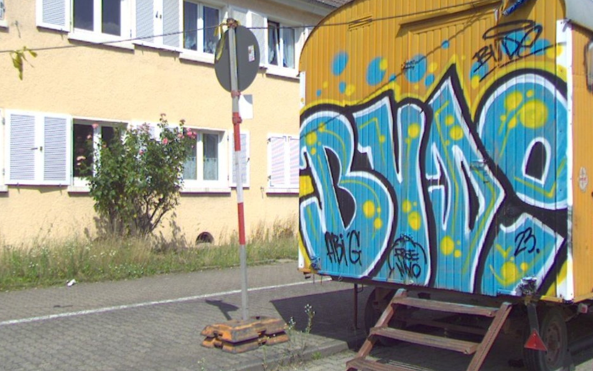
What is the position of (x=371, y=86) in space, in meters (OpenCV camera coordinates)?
(0.64, -0.83, 5.51)

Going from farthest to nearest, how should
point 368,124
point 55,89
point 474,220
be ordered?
point 55,89 > point 368,124 > point 474,220

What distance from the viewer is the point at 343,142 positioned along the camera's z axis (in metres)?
5.70

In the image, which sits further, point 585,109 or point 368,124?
point 368,124

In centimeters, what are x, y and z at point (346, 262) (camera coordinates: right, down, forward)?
(44, 67, 568)

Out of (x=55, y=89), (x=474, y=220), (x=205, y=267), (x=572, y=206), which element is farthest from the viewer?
(x=55, y=89)

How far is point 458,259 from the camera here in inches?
194

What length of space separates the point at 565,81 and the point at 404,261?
1.73 metres

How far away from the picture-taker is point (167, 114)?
13.3 m

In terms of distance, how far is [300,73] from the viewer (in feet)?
19.9

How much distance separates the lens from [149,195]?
42.3 feet

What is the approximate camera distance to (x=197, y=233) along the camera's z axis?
13.8 meters

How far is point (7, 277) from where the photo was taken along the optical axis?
8270 millimetres

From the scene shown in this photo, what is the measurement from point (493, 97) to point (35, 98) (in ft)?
29.4

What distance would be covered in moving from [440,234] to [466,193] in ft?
1.21

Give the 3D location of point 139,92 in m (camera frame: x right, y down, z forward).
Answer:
(-3.32, -1.90, 12.76)

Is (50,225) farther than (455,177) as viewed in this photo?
Yes

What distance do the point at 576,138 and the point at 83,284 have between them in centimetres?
671

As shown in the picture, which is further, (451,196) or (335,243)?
(335,243)

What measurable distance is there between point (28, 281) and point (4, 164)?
3.13 meters

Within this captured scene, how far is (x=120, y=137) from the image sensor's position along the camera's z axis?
10935 millimetres

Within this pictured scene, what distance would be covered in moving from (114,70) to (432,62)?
8.74m

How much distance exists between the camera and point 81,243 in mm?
10114
